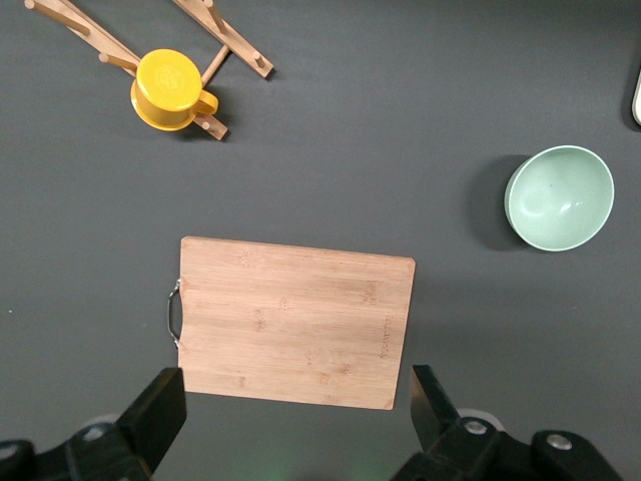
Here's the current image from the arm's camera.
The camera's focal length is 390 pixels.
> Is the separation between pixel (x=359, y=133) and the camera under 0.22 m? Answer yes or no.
No.
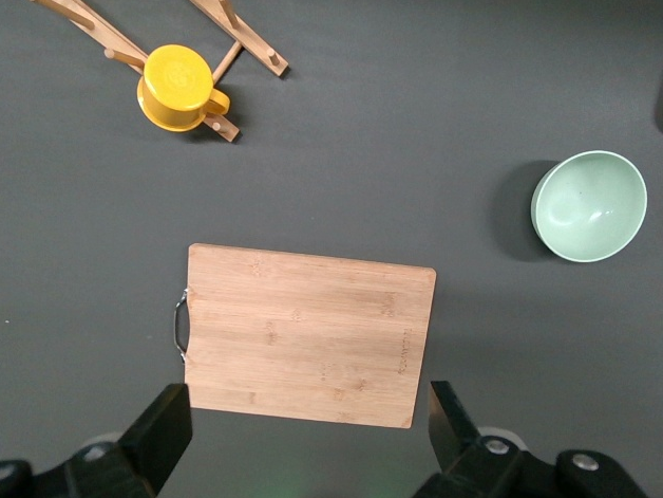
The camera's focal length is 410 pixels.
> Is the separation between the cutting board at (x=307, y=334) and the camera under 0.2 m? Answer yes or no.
No.
